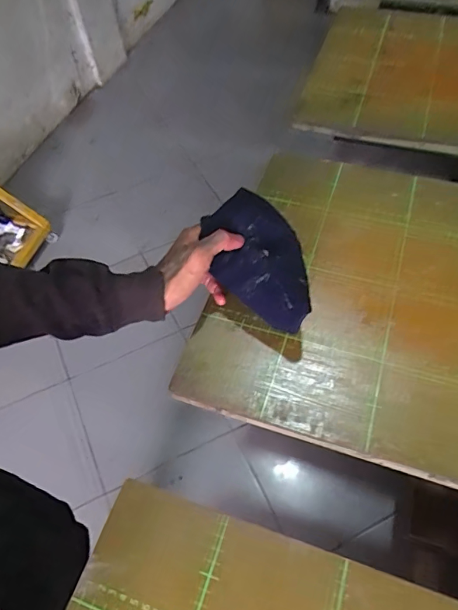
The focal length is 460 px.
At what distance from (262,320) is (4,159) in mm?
1926

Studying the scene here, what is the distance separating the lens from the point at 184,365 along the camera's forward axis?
0.485m

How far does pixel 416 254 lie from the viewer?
0.559 metres

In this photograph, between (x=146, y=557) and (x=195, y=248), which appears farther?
(x=195, y=248)

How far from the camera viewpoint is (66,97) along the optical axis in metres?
2.093

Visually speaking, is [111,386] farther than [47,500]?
Yes

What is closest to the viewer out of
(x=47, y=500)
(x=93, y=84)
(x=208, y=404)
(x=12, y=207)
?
(x=208, y=404)

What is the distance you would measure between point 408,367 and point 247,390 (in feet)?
0.551

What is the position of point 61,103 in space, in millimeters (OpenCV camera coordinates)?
(-762, -918, 2073)

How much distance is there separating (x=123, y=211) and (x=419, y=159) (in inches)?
64.07

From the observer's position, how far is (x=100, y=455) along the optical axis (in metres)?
1.367

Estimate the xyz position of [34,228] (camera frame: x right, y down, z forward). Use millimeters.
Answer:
(-715, -280, 1676)

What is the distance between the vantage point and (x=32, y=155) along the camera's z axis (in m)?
2.051

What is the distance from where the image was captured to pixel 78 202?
6.589 ft

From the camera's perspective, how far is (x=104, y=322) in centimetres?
47.0

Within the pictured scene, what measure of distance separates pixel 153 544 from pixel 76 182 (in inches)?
79.57

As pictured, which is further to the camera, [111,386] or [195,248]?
[111,386]

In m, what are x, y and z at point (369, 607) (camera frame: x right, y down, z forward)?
(0.108, 0.233, 0.350)

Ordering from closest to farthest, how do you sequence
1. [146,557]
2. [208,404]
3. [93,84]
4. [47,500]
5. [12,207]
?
[146,557] < [208,404] < [47,500] < [12,207] < [93,84]

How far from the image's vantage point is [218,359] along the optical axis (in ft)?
1.585

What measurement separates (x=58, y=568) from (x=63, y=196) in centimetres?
180.2

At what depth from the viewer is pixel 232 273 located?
0.489 meters

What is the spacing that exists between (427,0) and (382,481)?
3.498ft
